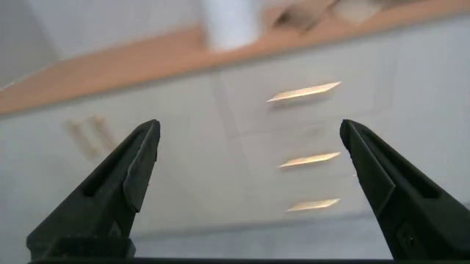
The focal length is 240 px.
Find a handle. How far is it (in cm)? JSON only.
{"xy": [89, 149], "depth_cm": 74.9}
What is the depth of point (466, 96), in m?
0.600
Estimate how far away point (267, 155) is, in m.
0.730
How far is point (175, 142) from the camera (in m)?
0.716
